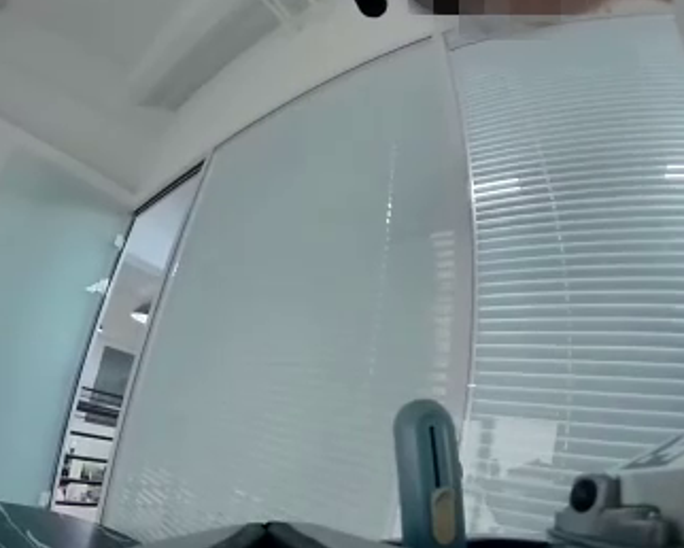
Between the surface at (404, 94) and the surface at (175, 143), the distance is 6.2 ft.
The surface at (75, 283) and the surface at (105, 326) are 1.7 ft apart.
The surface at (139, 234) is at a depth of 7.3 ft.
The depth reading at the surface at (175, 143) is 7.4 ft.
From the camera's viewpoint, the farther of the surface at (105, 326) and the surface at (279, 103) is the surface at (105, 326).
